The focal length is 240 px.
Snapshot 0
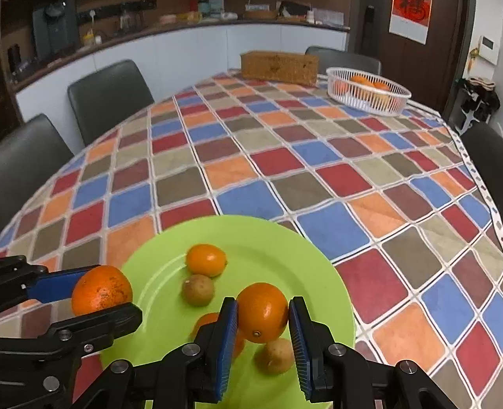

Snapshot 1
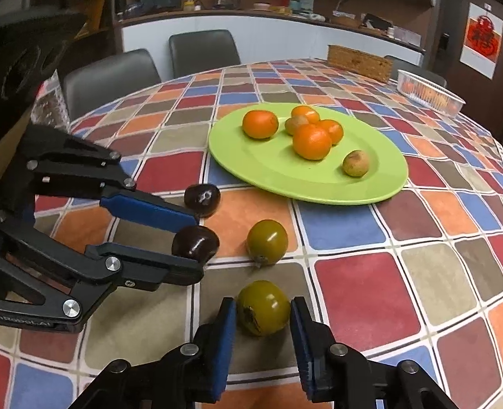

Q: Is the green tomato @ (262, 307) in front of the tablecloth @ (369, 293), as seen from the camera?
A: Yes.
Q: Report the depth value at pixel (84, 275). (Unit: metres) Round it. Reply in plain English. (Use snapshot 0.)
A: I'd estimate 0.11 metres.
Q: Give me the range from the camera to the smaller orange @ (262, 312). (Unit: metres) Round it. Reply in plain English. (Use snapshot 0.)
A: It's 0.11 metres away.
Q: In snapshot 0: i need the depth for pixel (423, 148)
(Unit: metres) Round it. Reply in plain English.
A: 0.44 metres from the camera.
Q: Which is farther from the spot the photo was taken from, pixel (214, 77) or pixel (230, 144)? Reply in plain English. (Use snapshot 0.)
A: Probably pixel (214, 77).
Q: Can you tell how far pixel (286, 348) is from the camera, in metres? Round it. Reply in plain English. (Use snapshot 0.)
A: About 0.15 metres.
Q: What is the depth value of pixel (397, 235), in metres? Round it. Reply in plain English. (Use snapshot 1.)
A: The depth is 0.18 metres.
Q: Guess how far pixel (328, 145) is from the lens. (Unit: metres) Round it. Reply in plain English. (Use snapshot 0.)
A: I'd estimate 0.41 metres.
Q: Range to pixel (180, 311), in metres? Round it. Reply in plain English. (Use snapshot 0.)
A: It's roughly 0.19 metres from the lens.
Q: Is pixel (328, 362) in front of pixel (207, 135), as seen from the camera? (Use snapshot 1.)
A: Yes.
